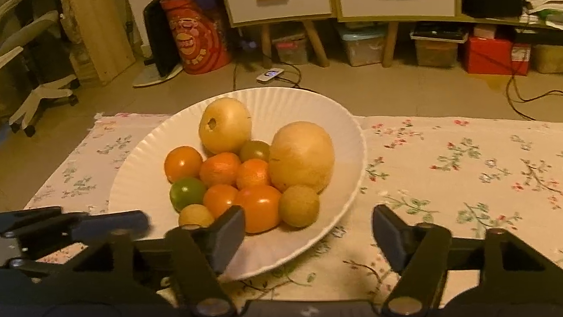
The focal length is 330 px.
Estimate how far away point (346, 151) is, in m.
0.242
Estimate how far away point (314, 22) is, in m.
1.093
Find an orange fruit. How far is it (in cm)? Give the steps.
Location: (258, 201)
Opposite edges: (252, 186), (270, 229)
Size in the image = sqrt((270 - 252)^2 + (229 - 186)^2) = 47 px
Physical size: about 3.1 cm
Depth = focal length * physical size / size in the image = 330 * 3.1 / 47 = 21.8 cm
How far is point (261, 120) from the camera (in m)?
0.312
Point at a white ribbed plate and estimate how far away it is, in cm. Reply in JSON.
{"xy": [142, 186], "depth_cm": 25.3}
